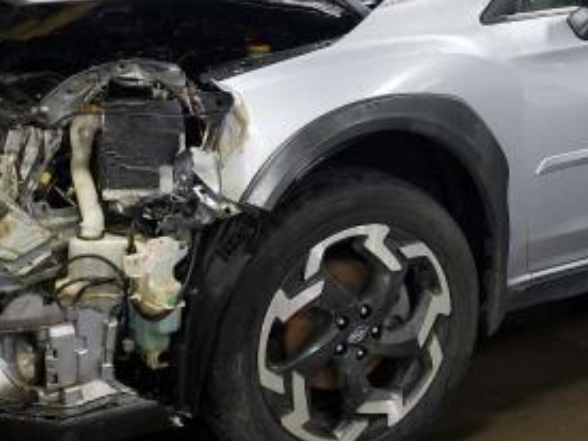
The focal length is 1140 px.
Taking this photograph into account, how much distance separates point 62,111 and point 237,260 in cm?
47

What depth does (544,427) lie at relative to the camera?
124 inches

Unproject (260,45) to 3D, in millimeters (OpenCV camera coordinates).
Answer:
(-80, -421, 2747)

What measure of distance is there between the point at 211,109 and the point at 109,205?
0.29 meters

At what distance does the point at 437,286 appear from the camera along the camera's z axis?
2786 mm

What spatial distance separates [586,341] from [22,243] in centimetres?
211

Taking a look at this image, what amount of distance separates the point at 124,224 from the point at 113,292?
0.46 feet

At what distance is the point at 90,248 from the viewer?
7.59ft

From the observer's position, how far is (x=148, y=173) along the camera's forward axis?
236 cm

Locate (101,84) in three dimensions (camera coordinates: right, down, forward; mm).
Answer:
(-395, -281, 2371)

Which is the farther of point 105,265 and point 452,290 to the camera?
point 452,290

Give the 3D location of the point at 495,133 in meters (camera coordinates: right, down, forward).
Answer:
(0.49, -0.21, 2.78)

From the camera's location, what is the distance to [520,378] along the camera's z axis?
136 inches

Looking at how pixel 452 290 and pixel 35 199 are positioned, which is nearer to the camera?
pixel 35 199

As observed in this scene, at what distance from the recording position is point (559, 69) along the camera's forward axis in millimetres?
2860

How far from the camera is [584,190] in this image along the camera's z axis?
299 centimetres

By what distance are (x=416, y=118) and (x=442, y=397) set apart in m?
0.73

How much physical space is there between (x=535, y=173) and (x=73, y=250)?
120 centimetres

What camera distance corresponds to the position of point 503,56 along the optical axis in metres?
2.78

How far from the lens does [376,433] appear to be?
2.81m
